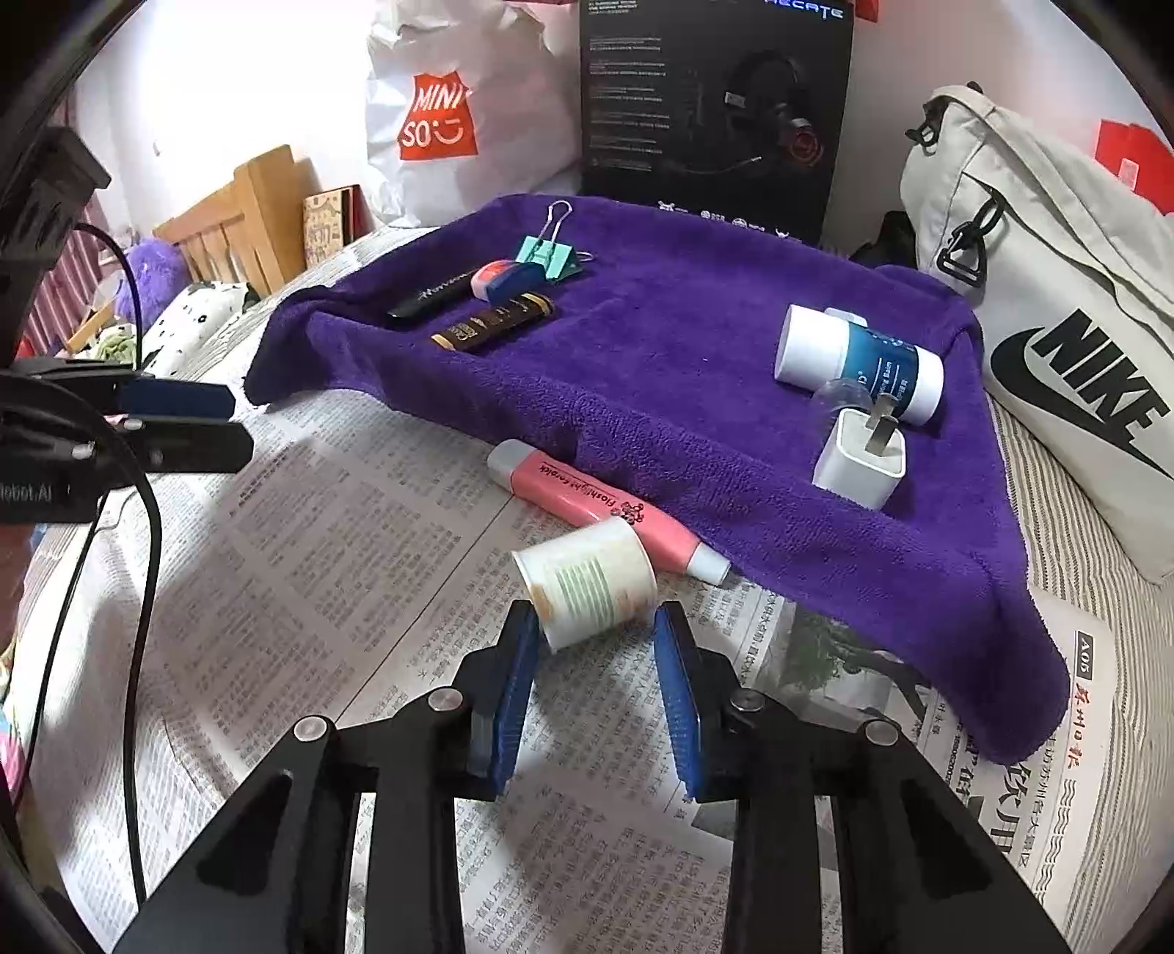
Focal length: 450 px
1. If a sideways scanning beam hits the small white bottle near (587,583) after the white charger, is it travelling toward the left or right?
left
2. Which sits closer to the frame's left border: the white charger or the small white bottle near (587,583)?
the small white bottle
